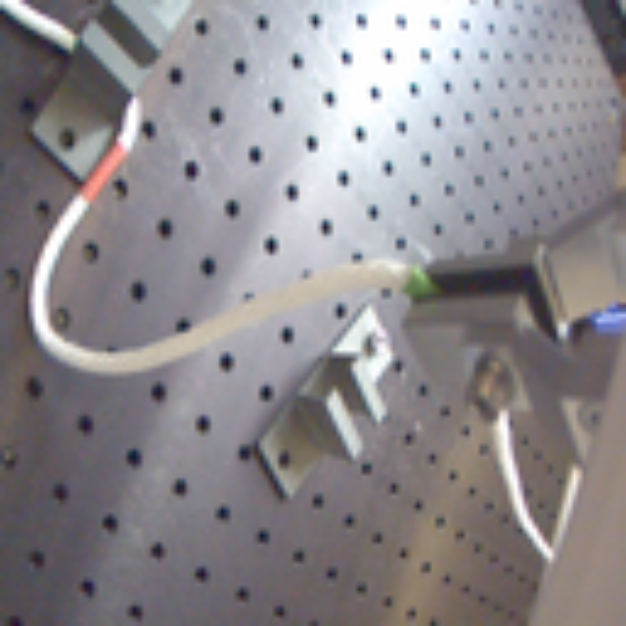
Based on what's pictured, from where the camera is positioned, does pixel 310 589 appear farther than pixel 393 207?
No

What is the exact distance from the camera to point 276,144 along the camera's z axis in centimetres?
25.4

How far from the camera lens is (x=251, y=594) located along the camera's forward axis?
0.800 ft

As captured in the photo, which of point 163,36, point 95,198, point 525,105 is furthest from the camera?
point 525,105

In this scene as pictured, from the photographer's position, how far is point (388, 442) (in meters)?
0.296

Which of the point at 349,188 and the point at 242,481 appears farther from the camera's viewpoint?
the point at 349,188

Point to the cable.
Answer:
(246, 315)

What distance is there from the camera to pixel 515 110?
0.383 metres

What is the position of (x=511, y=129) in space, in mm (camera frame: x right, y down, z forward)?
(151, -110, 373)

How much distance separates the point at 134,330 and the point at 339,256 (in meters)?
0.115

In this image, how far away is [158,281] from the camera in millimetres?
219

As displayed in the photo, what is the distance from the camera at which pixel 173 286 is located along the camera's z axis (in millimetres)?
223

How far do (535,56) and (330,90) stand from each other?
0.235 m

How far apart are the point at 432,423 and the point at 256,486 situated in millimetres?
126

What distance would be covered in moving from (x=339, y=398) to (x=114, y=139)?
5.78 inches

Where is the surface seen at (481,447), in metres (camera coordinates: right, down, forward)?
(0.119, 0.071, 0.355)

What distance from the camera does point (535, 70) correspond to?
0.398m

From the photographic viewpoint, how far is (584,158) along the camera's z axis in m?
0.451
